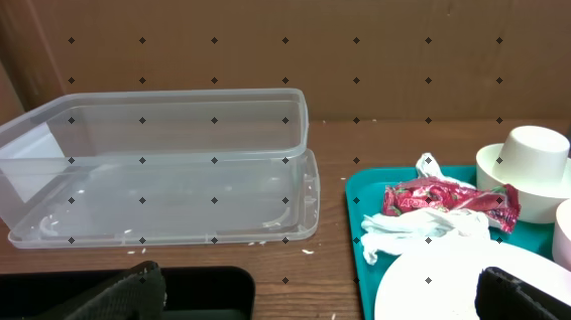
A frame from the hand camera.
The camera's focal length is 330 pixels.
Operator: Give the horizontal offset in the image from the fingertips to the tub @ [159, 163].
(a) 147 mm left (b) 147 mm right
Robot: a
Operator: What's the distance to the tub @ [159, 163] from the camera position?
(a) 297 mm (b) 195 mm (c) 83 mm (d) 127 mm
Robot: a
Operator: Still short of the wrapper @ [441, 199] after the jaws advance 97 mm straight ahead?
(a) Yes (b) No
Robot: a
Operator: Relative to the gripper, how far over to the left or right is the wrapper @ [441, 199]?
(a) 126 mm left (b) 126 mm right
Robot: b
